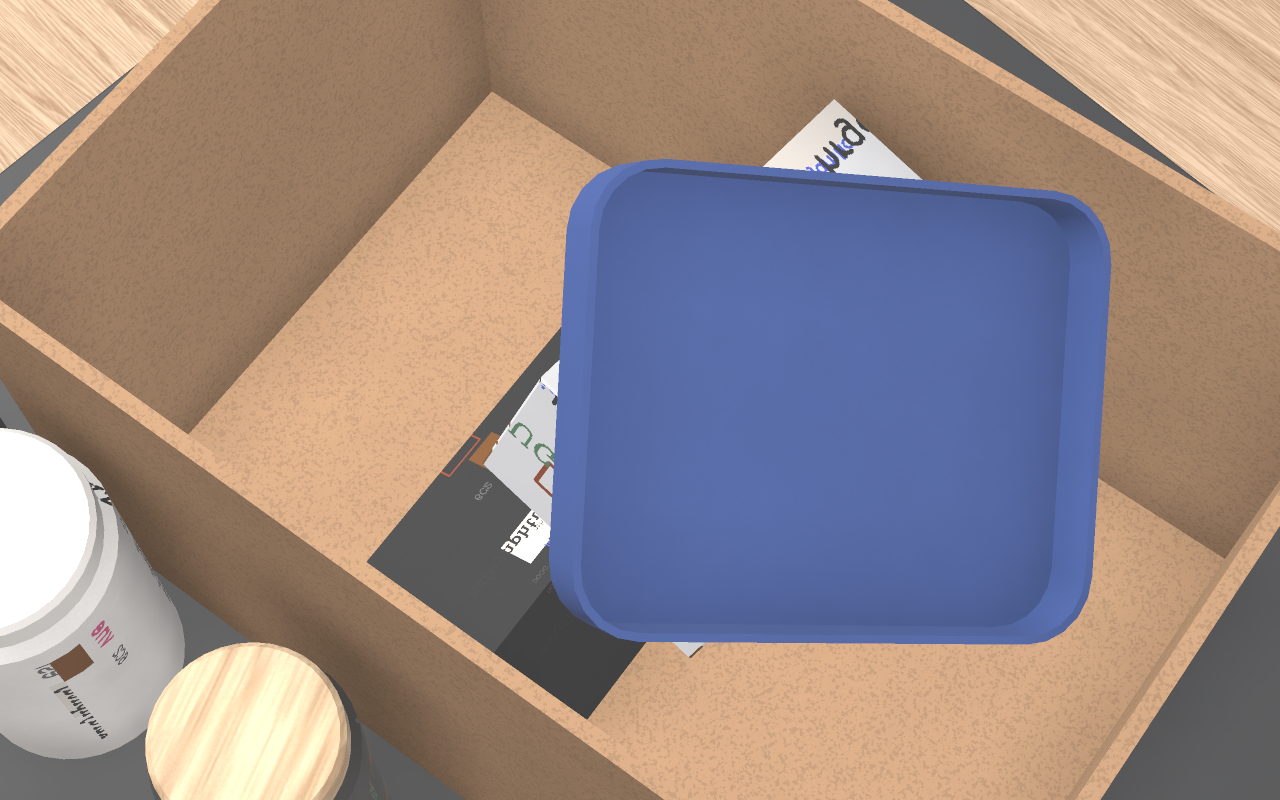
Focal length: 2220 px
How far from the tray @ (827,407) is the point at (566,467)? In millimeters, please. 89 millimeters
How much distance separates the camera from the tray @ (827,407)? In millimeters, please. 686 millimeters
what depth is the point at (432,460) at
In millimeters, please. 900 millimeters
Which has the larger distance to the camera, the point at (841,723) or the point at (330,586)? the point at (841,723)
